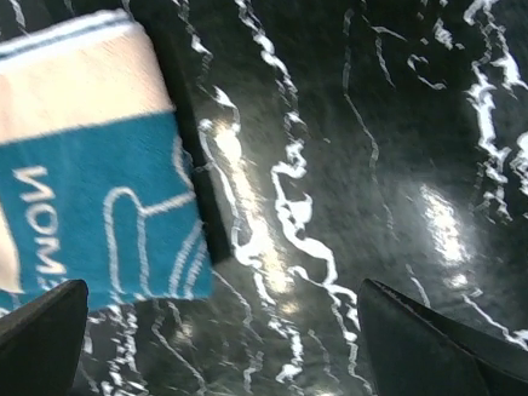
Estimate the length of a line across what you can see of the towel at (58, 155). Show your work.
True size ≈ 19.7 cm
Endpoints: (25, 37), (100, 306)
Size in pixels = sqrt((100 - 25)^2 + (306 - 37)^2) = 279 px
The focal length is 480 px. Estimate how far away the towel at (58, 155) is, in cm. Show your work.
Distance = focal length * true size / size in pixels = 480 * 19.7 / 279 = 33.9 cm
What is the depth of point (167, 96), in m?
0.289
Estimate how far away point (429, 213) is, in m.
0.281
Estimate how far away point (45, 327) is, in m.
0.115
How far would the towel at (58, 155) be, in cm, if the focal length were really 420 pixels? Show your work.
Distance = focal length * true size / size in pixels = 420 * 19.7 / 279 = 29.7 cm
